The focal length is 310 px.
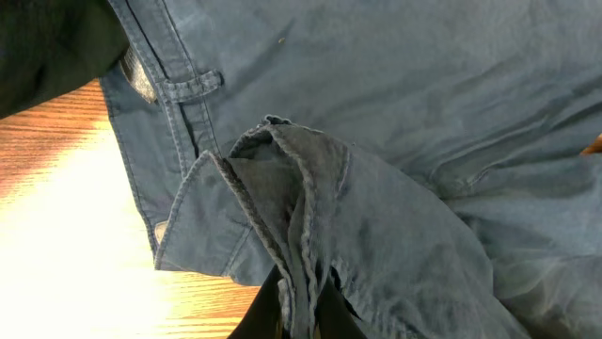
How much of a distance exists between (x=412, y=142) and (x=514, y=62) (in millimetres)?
107

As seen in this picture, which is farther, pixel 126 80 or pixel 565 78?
pixel 565 78

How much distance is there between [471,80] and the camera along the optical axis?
9.11 inches

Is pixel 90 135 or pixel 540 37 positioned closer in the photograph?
pixel 90 135

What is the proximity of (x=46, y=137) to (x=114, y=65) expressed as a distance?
0.193 feet

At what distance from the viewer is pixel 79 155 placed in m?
0.186

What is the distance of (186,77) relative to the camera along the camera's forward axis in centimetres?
19.0

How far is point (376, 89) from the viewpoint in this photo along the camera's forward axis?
0.221 m

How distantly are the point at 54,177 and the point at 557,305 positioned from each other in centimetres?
38.1

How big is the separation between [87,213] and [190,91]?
9.9 centimetres

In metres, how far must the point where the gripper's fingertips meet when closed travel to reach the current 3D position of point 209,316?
0.143

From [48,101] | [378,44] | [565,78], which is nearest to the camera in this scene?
[48,101]

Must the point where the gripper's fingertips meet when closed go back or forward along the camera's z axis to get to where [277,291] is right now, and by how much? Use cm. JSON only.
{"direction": "back", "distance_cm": 2.2}

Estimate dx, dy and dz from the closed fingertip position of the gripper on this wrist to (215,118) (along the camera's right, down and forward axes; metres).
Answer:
(-0.055, -0.068, 0.105)

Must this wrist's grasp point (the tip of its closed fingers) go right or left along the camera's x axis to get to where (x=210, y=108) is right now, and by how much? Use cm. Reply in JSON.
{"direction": "left", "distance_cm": 5.8}

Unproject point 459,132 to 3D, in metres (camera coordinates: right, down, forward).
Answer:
(0.120, -0.029, 0.231)

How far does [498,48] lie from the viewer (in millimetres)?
235

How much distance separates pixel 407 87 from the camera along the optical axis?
0.225 meters

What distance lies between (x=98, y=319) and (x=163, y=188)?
91 mm

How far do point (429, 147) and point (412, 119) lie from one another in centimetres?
2.5

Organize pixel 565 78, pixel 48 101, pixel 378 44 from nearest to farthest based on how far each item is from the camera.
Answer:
pixel 48 101
pixel 378 44
pixel 565 78

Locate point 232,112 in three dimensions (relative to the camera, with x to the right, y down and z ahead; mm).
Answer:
(-46, -39, 203)

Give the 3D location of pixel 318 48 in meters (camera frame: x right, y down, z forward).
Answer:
(0.012, -0.085, 0.212)

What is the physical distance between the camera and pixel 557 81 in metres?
0.243

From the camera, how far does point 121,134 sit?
191mm

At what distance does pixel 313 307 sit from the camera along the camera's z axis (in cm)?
6.7
